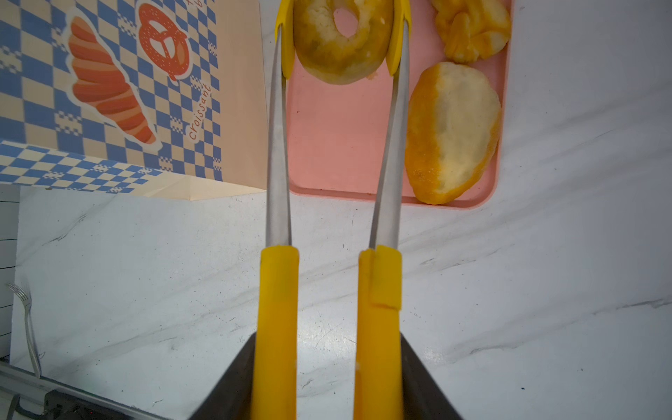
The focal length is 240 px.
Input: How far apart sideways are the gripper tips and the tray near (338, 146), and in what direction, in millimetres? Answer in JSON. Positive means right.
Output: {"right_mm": 13}
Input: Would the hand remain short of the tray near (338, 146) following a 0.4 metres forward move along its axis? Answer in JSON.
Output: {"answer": false}
